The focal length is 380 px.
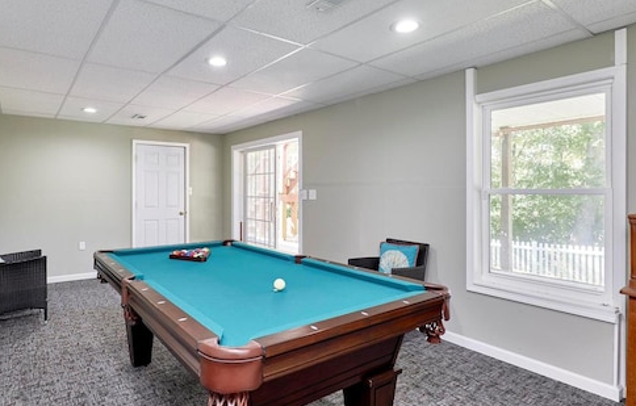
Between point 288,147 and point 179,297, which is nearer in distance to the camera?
point 179,297

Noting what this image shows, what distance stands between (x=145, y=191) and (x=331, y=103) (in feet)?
11.0

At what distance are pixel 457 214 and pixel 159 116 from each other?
150 inches

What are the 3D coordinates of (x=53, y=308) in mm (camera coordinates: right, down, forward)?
(-2902, 1150, 3909)

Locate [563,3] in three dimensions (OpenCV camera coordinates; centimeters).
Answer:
(131, -108, 220)

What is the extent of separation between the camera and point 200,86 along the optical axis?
352cm

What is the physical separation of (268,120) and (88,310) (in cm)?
330

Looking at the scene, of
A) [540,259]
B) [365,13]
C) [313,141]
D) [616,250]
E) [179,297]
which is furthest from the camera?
[313,141]

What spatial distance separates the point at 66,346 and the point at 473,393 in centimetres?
308

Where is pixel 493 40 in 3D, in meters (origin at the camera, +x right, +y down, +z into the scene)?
(1.16, -1.10, 2.68)

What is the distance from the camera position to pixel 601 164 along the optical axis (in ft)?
9.21

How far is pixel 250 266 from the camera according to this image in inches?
107

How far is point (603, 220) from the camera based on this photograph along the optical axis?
9.15 feet

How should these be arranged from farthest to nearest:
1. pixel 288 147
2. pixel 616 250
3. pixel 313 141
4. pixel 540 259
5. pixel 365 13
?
pixel 288 147, pixel 313 141, pixel 540 259, pixel 616 250, pixel 365 13

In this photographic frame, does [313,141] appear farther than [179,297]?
Yes

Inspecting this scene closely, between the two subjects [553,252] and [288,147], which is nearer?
[553,252]

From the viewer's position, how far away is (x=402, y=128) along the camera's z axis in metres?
3.78

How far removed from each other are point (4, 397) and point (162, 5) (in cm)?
254

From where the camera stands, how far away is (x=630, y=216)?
2.34 meters

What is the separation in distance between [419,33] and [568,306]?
2.09m

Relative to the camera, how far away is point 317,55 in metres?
2.85

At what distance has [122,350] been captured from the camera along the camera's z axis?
9.70ft

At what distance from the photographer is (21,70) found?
2.89 metres
